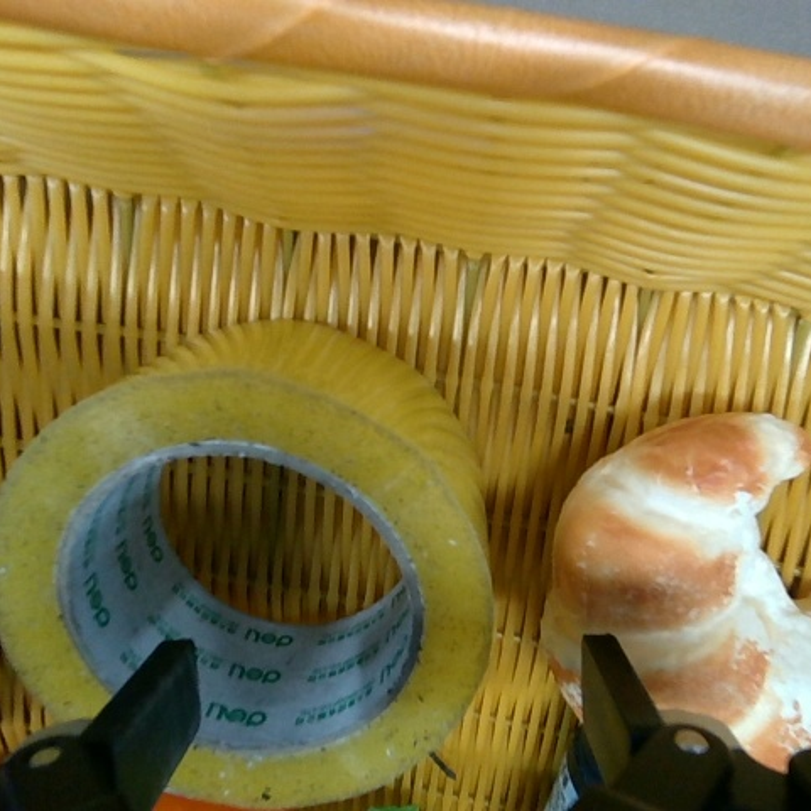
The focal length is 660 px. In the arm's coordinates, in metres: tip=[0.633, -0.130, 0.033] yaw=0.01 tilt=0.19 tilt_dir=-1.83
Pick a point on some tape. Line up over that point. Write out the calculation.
Tape: pixel (320, 713)
Going straight down, the gripper lands at: (391, 646)
Gap right in the picture ≈ -0.018 m
Gap up in the picture ≈ -0.015 m
Picture right, in the arm's axes = (cos(yaw), sin(yaw)) = (cos(0.01), sin(0.01)) = (1.000, 0.010)
Picture up, in the arm's axes = (-sin(yaw), cos(yaw)) = (-0.010, 1.000)
Move = gap right × picture right + gap up × picture up = -0.018 × (1.000, 0.010) + (-0.015) × (-0.010, 1.000) = (-0.018, -0.015) m
Goal = tip + move = (0.633, -0.130) + (-0.018, -0.015) = (0.615, -0.145) m
Length of the move = √((-0.018)² + (-0.015)²) = 0.023 m
Already lined up (within 0.02 m)? 0.023 ≥ 0.02, so no
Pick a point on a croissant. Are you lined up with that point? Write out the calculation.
Croissant: pixel (661, 566)
Going straight down, the gripper lands at: (391, 646)
Gap right in the picture ≈ 0.061 m
Gap up in the picture ≈ 0.029 m
Picture right, in the arm's axes = (cos(yaw), sin(yaw)) = (cos(0.01), sin(0.01)) = (1.000, 0.010)
Picture up, in the arm's axes = (-sin(yaw), cos(yaw)) = (-0.010, 1.000)
Move = gap right × picture right + gap up × picture up = 0.061 × (1.000, 0.010) + 0.029 × (-0.010, 1.000) = (0.061, 0.030) m
Goal = tip + move = (0.633, -0.130) + (0.061, 0.030) = (0.694, -0.100) m
Length of the move = √(0.061² + 0.030²) = 0.068 m
Lined up (within 0.02 m)? 0.068 ≥ 0.02, so no
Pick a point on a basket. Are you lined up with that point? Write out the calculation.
Basket: pixel (612, 244)
Going straight down, the gripper lands at: (391, 646)
Gap right in the picture ≈ 0.049 m
Gap up in the picture ≈ 0.098 m
Picture right, in the arm's axes = (cos(yaw), sin(yaw)) = (cos(0.01), sin(0.01)) = (1.000, 0.010)
Picture up, in the arm's axes = (-sin(yaw), cos(yaw)) = (-0.010, 1.000)
Move = gap right × picture right + gap up × picture up = 0.049 × (1.000, 0.010) + 0.098 × (-0.010, 1.000) = (0.048, 0.098) m
Goal = tip + move = (0.633, -0.130) + (0.048, 0.098) = (0.681, -0.032) m
Length of the move = √(0.048² + 0.098²) = 0.109 m
Lined up (within 0.02 m)? 0.109 ≥ 0.02, so no
